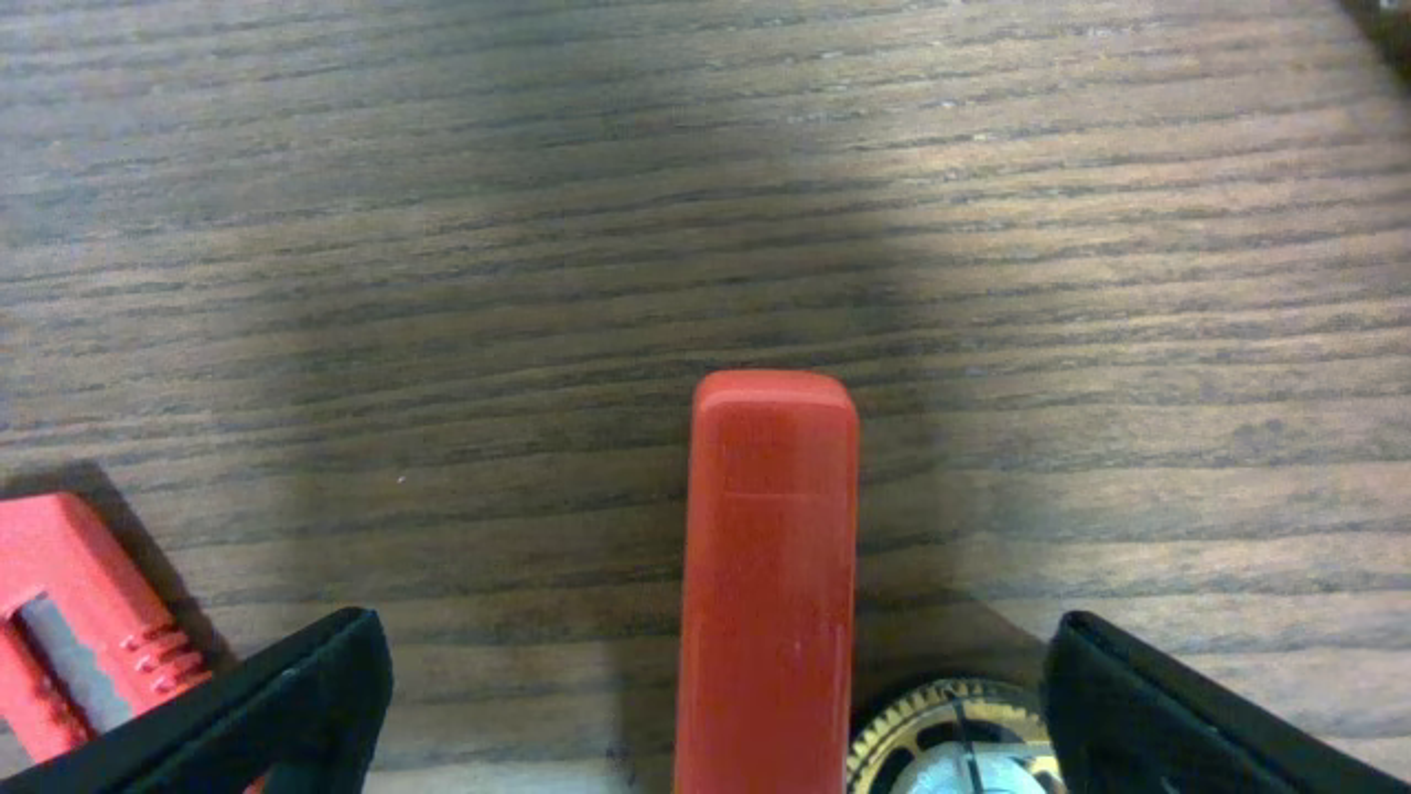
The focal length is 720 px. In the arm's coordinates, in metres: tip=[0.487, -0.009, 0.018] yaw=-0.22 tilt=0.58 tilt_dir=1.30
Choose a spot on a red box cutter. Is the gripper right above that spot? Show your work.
Red box cutter: pixel (772, 510)
Spot straight below the gripper: (704, 652)
Gap right in the picture ~ 0.007 m
Gap up in the picture ~ 0.019 m
Picture right, in the arm's axes = (cos(yaw), sin(yaw)) = (cos(-0.22), sin(-0.22)) = (0.976, -0.218)
Picture up, in the arm's axes = (-sin(yaw), cos(yaw)) = (0.218, 0.976)
Move = gap right * picture right + gap up * picture up = 0.007 * (0.976, -0.218) + 0.019 * (0.218, 0.976) = (0.011, 0.017) m
Target = tip + move = (0.487, -0.009) + (0.011, 0.017) = (0.498, 0.008) m
Length of the move = sqrt(0.011**2 + 0.017**2) = 0.02025 m
Lined up (within 0.02 m)? 0.02025 >= 0.02, so no
